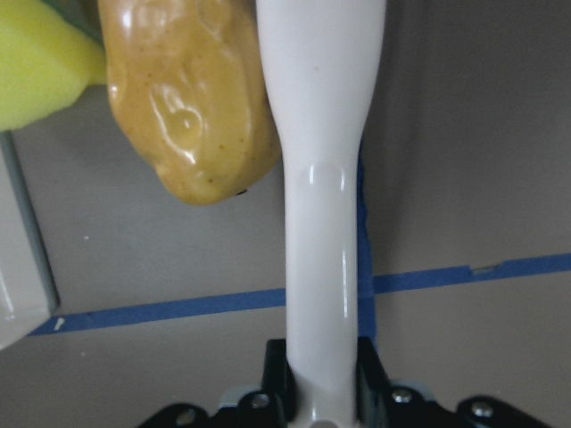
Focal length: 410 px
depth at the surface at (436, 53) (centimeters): 17.8
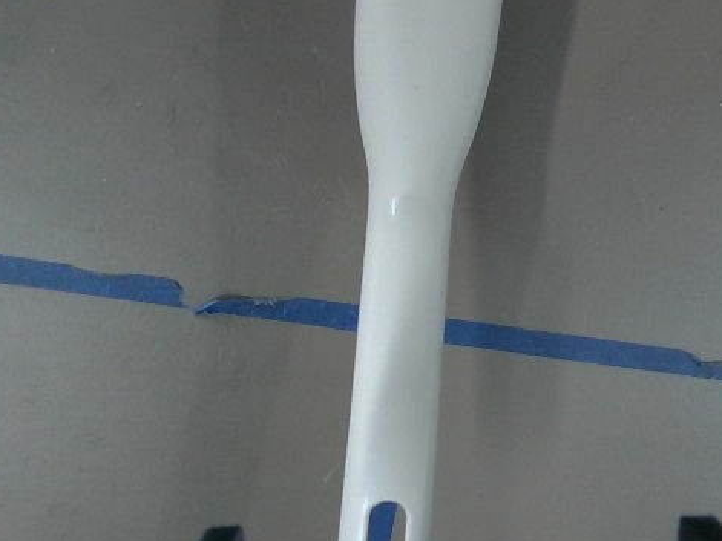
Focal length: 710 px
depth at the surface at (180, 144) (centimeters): 24.1
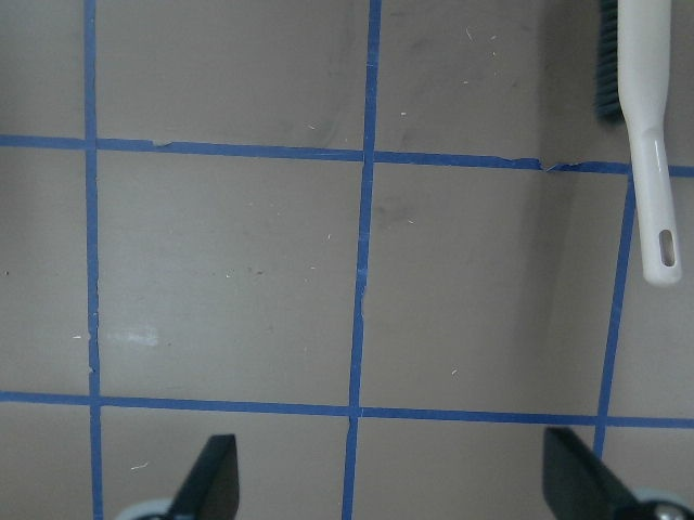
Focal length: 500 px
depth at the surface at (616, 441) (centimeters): 48.5
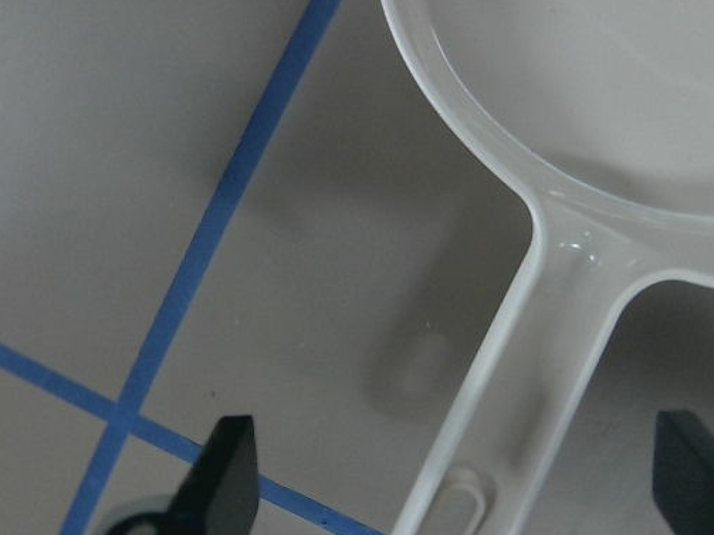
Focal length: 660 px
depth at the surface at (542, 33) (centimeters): 22.7
